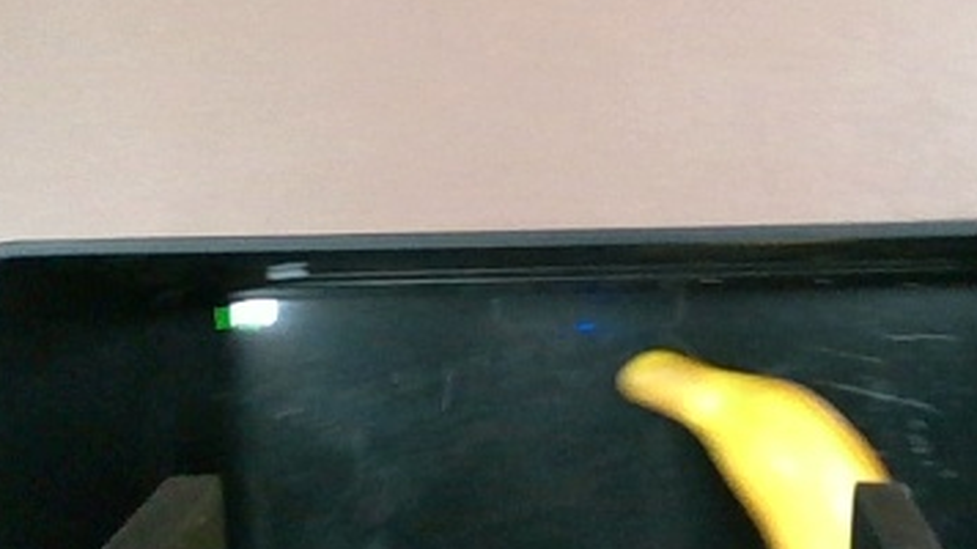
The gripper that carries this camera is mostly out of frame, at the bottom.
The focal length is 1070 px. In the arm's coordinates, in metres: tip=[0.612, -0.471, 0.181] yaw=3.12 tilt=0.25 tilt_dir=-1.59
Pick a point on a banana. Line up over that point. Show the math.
Banana: at (775, 440)
Going straight down, the gripper lands at: (576, 419)
Offset right in the picture ~ 0.059 m
Offset up in the picture ~ -0.005 m
Picture right, in the arm's axes = (cos(yaw), sin(yaw)) = (cos(3.12), sin(3.12)) = (-1.000, 0.022)
Picture up, in the arm's axes = (-sin(yaw), cos(yaw)) = (-0.022, -1.000)
Move = offset right * picture right + offset up * picture up = 0.059 * (-1.000, 0.022) + (-0.005) * (-0.022, -1.000) = (-0.059, 0.006) m
Goal = tip + move = (0.612, -0.471) + (-0.059, 0.006) = (0.553, -0.465) m
Length of the move = sqrt((-0.059)**2 + 0.006**2) = 0.059 m
Lined up to begin with (within 0.02 m)? 0.059 >= 0.02, so no
